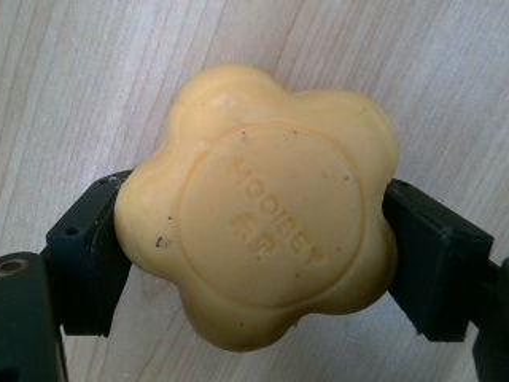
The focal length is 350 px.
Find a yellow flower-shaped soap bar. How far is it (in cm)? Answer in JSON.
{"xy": [248, 218], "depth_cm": 6.3}
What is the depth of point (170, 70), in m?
0.098
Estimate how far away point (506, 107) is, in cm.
9.7
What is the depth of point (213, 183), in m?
0.063
